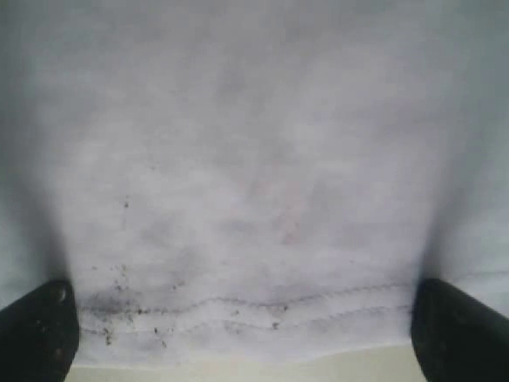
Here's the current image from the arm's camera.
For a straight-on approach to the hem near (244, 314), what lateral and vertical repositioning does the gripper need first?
left: 0.1 centimetres and down: 0.1 centimetres

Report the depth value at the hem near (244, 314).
12.1 centimetres

